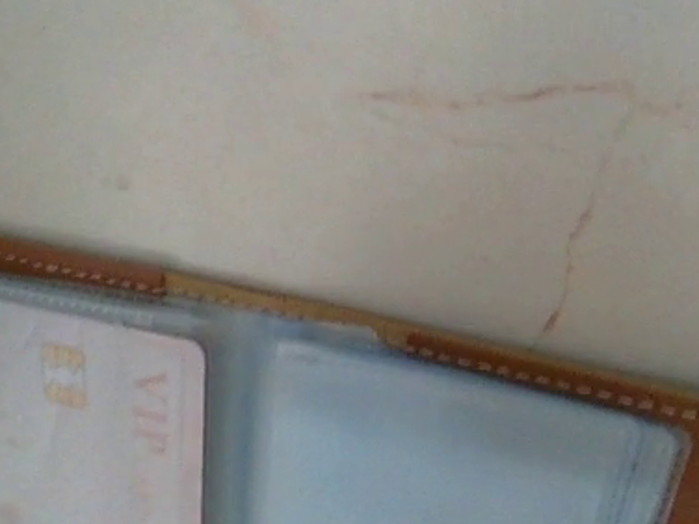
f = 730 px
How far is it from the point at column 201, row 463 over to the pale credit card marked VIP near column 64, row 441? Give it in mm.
Roughly 28 mm in a straight line.
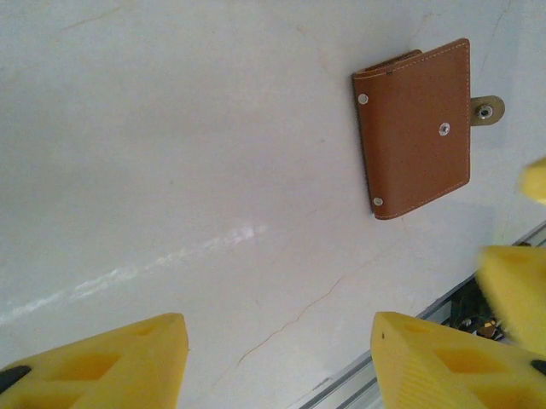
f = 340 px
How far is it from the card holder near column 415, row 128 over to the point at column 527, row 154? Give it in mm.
Roughly 294 mm in a straight line.
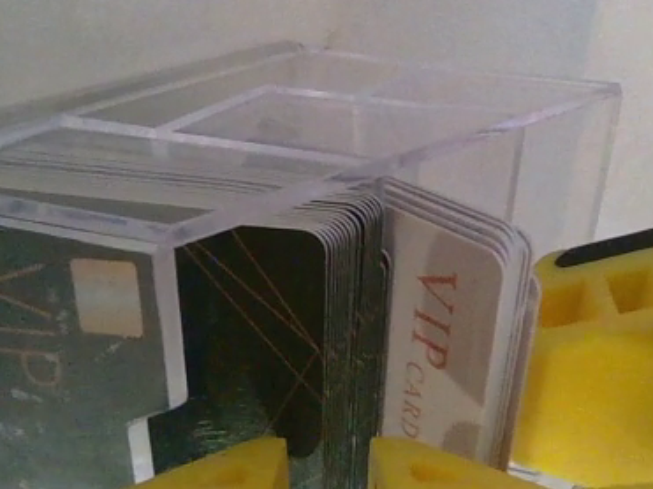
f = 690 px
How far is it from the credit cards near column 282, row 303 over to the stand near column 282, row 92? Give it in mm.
Roughly 68 mm in a straight line.
